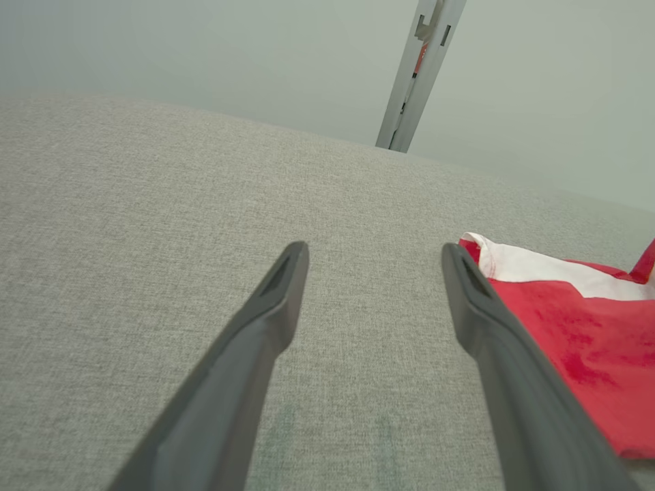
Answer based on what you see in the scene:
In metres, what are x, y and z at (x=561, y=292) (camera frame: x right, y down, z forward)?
(0.171, 0.035, 0.223)

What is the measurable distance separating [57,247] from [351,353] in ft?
0.582

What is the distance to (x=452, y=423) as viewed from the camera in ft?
0.545

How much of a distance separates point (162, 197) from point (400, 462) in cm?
22.3

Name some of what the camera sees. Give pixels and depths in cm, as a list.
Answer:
- garment (610,326): 20.5 cm

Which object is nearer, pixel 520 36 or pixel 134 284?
pixel 134 284

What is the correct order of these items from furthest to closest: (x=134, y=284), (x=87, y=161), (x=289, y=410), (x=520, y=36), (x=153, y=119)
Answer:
(x=520, y=36), (x=153, y=119), (x=87, y=161), (x=134, y=284), (x=289, y=410)

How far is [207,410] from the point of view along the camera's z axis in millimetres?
62

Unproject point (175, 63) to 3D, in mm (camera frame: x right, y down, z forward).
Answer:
(-269, -325, 599)

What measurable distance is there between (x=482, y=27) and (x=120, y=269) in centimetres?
68.5

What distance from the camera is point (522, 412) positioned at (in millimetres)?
57

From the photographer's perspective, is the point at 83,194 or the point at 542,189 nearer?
the point at 83,194

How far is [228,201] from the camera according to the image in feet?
0.839

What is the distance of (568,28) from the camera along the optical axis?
0.557 m

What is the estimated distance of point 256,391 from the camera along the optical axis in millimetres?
71

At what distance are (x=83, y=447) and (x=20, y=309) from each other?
79mm

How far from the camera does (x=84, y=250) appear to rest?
0.202m

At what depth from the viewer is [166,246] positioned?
0.214 metres
